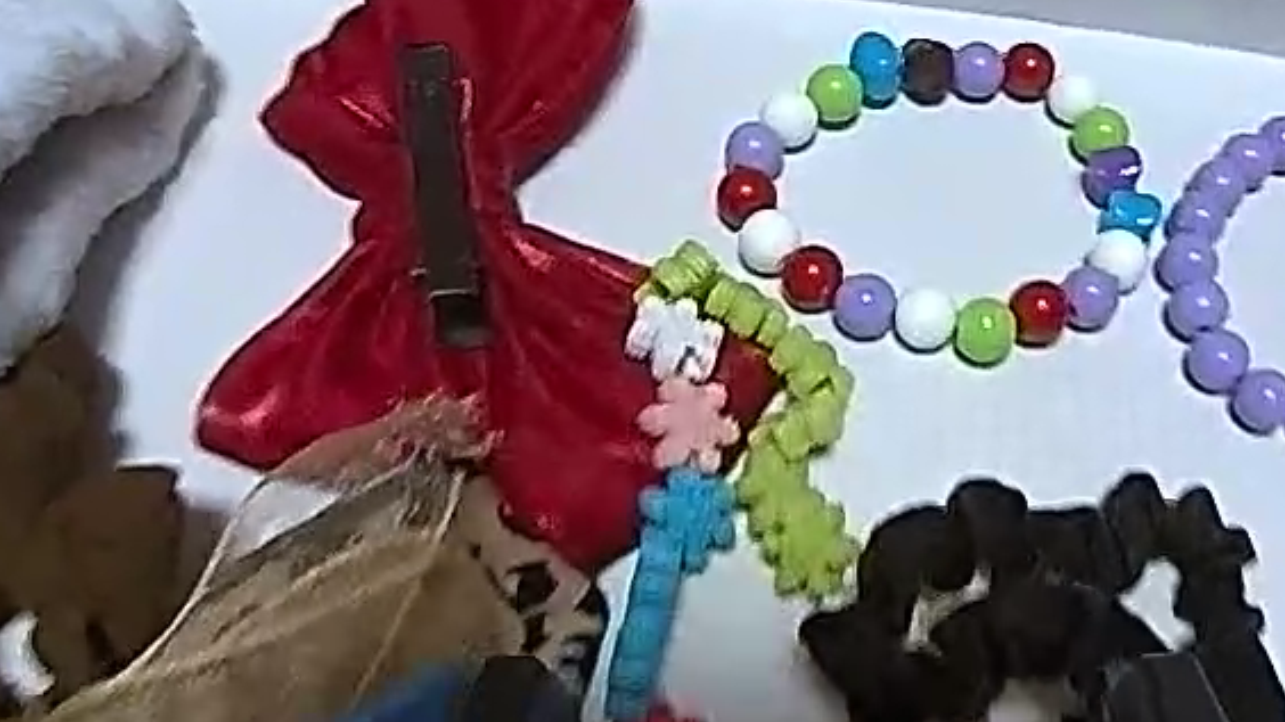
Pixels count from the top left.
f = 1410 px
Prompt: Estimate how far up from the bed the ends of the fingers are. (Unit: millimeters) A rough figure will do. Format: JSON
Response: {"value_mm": 51}

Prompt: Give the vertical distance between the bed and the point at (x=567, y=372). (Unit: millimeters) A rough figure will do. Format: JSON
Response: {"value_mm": 16}

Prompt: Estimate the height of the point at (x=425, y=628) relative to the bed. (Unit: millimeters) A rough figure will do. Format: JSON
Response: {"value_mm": 35}

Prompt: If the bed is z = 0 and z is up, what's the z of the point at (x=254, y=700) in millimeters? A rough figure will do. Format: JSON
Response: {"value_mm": 36}

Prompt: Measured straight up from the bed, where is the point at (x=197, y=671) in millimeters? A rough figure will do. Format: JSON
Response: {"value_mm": 38}

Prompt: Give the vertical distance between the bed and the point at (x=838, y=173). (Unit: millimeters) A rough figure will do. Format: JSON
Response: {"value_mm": 0}

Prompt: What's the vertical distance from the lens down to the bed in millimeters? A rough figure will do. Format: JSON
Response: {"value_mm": 178}

